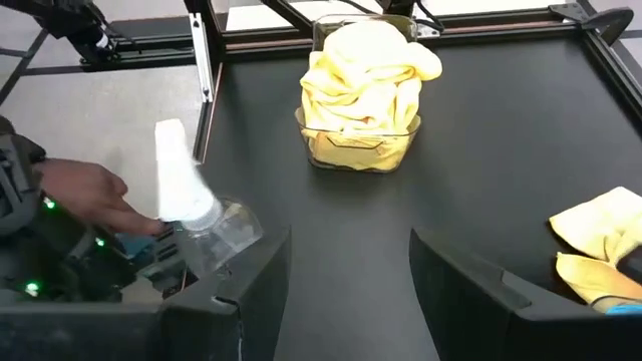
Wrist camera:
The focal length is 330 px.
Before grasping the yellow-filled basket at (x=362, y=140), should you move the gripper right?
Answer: Yes.
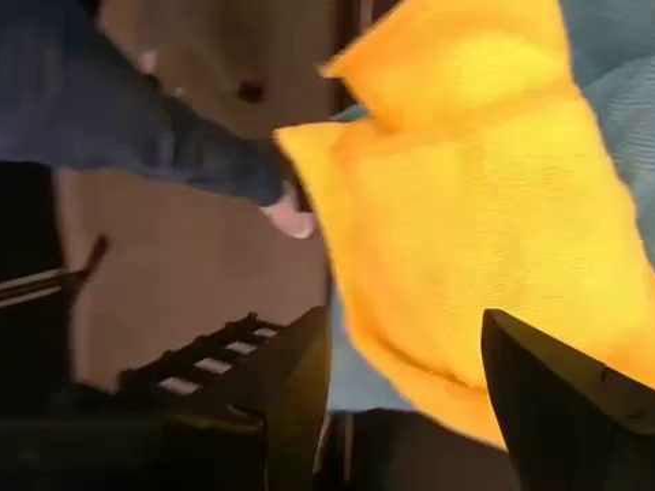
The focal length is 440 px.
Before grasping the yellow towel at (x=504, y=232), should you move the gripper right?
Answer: Yes.
